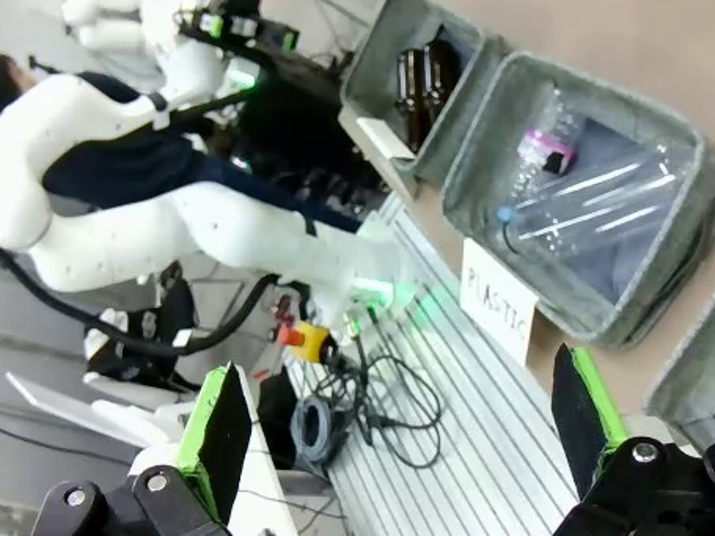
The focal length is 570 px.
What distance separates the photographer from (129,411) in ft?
3.67

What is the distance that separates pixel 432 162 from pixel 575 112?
20.0cm

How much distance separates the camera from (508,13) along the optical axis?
79.0 centimetres

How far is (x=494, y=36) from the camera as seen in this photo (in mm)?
680

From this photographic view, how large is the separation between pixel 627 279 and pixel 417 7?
58.1cm

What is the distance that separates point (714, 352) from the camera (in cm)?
43.2

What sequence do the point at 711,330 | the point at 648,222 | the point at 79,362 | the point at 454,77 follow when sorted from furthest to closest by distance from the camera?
1. the point at 79,362
2. the point at 454,77
3. the point at 648,222
4. the point at 711,330

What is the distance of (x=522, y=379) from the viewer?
31.02 inches

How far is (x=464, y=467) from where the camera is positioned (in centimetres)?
83.0

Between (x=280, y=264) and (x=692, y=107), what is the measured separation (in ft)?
2.17

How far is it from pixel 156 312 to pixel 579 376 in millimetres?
2998

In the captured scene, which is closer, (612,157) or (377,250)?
(612,157)

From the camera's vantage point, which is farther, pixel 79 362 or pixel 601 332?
pixel 79 362

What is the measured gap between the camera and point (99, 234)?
80.6 cm

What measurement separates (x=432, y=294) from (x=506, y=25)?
46.0cm

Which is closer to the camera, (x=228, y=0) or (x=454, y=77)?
(x=228, y=0)

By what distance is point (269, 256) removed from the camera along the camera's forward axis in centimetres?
90.9

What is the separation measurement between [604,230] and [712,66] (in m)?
0.22

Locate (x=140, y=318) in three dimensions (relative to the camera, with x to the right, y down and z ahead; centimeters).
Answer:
(-116.1, 27.6, 291.9)

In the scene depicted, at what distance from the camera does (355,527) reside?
977 millimetres

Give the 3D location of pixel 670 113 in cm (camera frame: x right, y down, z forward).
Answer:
(27.2, -13.2, 43.4)

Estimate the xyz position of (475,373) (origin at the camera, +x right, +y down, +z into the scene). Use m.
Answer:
(0.180, 0.163, 0.858)

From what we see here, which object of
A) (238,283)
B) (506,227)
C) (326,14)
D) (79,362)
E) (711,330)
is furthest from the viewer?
(79,362)
